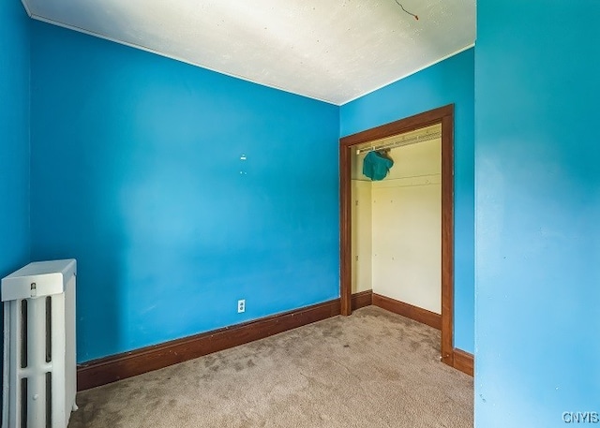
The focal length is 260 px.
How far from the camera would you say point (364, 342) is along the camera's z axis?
2430 millimetres

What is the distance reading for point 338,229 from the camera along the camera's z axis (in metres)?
3.07

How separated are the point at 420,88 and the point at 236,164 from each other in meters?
1.74

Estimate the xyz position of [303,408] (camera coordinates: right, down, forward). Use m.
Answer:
(0.02, 1.18, 1.59)

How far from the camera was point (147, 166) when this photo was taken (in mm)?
1986

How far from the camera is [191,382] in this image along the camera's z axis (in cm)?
186

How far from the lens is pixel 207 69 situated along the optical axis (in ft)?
7.35

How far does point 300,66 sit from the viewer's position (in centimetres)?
224

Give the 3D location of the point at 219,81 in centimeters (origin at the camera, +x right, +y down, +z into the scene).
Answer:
(-70, -115, 230)

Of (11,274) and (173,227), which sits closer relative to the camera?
(11,274)

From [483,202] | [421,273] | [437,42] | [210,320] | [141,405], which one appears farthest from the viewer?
[421,273]

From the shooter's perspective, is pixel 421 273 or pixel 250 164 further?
pixel 421 273

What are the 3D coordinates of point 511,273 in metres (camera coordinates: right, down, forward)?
(0.83, 0.23, 1.03)

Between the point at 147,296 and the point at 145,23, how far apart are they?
187cm

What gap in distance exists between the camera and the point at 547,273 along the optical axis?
95cm

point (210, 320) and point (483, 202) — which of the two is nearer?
point (483, 202)

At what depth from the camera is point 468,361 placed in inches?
76.5

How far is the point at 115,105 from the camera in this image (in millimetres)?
1876

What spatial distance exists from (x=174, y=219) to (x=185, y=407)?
1.27m

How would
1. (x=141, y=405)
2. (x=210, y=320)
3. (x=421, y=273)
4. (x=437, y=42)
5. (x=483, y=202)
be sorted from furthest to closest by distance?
(x=421, y=273) > (x=210, y=320) > (x=437, y=42) > (x=141, y=405) > (x=483, y=202)

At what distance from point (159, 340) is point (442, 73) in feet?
10.1

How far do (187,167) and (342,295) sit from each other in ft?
7.00

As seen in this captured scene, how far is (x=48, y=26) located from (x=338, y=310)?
11.1 feet
